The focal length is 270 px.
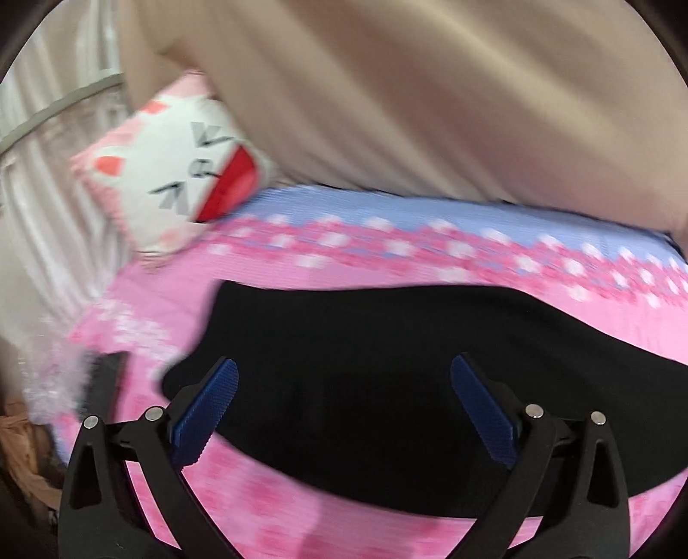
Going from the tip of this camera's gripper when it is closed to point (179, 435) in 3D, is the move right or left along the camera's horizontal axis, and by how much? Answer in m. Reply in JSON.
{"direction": "left", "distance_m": 0.049}

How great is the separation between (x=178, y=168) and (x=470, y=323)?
0.516 metres

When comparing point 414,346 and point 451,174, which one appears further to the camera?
point 451,174

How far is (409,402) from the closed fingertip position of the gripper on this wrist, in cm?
10.8

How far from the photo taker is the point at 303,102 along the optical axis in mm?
368

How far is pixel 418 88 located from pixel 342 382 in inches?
14.42

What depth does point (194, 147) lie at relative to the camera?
0.396 metres

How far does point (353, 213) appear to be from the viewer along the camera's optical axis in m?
0.454

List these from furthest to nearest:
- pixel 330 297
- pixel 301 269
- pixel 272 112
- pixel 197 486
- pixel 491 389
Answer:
pixel 272 112 > pixel 301 269 > pixel 330 297 > pixel 197 486 > pixel 491 389

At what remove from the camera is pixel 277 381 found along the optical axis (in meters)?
0.228

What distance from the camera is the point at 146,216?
387mm

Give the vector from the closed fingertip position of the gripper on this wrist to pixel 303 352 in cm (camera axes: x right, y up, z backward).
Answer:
(-3.7, -3.3, -11.5)

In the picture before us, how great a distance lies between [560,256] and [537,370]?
221 millimetres

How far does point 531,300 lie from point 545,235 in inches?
7.89

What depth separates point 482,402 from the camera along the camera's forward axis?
80 mm

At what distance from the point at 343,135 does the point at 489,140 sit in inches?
9.28

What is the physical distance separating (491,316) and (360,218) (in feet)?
0.904

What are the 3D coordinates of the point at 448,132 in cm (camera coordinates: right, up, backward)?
(15.4, 21.6, -32.1)

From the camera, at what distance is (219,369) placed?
97 mm

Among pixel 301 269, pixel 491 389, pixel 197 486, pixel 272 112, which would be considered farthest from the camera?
pixel 272 112

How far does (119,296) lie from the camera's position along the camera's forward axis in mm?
402

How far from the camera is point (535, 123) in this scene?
226 mm

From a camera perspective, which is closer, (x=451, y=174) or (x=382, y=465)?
(x=382, y=465)

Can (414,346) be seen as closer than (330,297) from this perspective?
Yes

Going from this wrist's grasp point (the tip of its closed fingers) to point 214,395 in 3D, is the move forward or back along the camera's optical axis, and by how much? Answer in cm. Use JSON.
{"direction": "back", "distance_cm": 4.2}

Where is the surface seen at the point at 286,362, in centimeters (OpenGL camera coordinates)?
(-5.3, -7.7, -24.1)

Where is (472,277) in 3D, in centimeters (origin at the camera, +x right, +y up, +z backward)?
(16.2, 0.4, -30.1)
